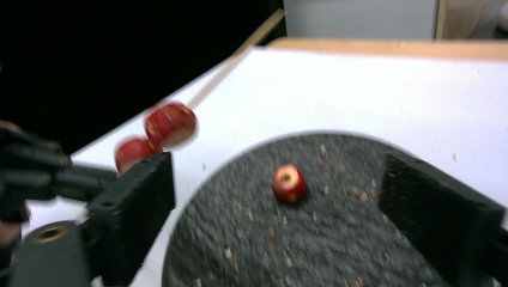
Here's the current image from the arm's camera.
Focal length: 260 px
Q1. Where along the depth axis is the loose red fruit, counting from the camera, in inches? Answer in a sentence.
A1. Relative to the camera, the loose red fruit sits at a depth of 8 inches.

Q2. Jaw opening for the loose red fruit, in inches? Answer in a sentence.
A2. The real width of the loose red fruit is roughly 1 inch.

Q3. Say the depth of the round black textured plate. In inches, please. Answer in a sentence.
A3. In camera coordinates, the round black textured plate has a depth of 7 inches.

